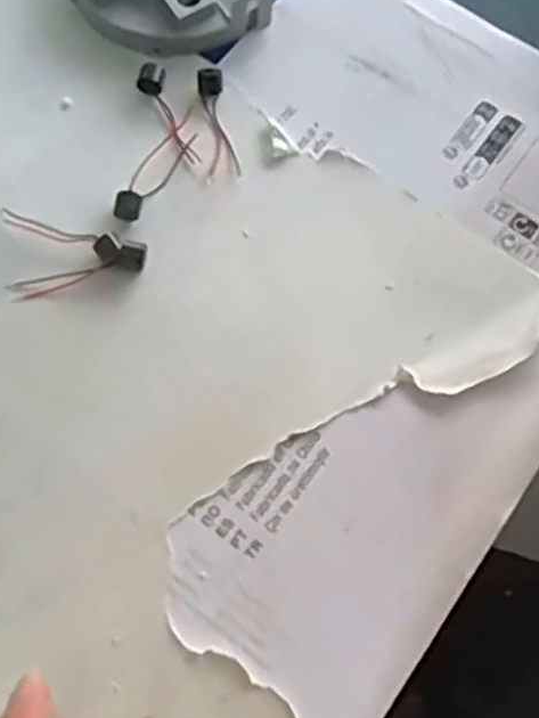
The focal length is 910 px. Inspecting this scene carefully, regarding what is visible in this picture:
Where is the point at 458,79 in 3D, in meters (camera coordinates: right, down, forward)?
(0.090, -0.133, 0.429)

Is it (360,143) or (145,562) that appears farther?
(360,143)

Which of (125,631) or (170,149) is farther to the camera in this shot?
(170,149)

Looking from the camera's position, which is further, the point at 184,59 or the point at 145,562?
the point at 184,59

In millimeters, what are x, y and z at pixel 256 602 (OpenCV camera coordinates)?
(-5, 93, 347)

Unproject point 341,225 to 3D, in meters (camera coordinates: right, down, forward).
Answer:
(0.032, -0.060, 0.403)

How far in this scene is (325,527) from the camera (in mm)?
357

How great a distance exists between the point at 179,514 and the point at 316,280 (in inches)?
4.59

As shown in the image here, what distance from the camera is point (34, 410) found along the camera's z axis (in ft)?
1.20

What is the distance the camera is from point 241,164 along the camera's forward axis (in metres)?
0.41

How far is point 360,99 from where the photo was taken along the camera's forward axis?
425 mm

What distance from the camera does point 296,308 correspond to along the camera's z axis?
391 mm

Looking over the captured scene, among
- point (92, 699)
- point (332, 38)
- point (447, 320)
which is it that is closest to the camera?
point (92, 699)

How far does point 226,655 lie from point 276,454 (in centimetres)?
7.9

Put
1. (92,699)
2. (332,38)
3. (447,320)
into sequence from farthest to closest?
(332,38) > (447,320) > (92,699)

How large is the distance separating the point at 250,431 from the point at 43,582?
9.9 centimetres

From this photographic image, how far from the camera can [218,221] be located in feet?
1.30

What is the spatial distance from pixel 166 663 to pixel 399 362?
0.15 meters

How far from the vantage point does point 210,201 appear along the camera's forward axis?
1.307ft

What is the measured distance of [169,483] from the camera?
1.180ft

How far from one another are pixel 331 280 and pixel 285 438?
74mm

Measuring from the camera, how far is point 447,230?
1.326ft

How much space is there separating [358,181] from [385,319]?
67 millimetres
